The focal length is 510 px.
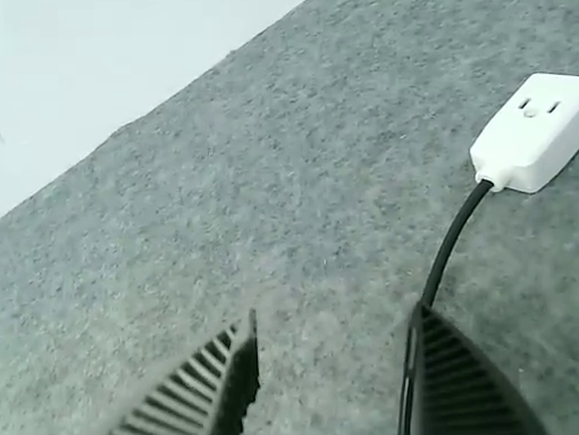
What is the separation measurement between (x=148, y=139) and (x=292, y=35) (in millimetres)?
124

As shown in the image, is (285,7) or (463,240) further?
(285,7)

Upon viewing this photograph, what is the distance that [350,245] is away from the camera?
229 mm

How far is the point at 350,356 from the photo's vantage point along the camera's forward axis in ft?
0.648

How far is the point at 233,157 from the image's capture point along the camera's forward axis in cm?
31.0

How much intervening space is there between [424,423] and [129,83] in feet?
1.160

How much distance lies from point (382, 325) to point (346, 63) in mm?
173

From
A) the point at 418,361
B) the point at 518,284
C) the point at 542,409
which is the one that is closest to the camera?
the point at 418,361

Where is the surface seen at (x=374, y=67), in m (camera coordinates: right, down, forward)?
(0.048, -0.085, 0.293)

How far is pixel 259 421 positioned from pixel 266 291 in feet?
0.194

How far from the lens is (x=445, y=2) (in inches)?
11.61

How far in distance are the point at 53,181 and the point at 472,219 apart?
33.1 centimetres

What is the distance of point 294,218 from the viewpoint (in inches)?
10.06

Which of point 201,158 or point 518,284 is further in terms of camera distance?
point 201,158

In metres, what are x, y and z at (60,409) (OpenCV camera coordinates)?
(-0.116, 0.097, 0.262)

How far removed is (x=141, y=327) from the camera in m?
0.266

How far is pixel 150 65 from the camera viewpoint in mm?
379

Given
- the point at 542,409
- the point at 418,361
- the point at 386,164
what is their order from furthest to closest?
the point at 386,164 → the point at 542,409 → the point at 418,361

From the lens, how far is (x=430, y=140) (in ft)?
0.790

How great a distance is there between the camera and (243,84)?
0.352m

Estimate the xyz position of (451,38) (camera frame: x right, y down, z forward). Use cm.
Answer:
(8.6, -9.6, 27.5)

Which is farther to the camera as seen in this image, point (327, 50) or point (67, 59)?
point (67, 59)

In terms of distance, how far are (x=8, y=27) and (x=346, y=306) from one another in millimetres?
292
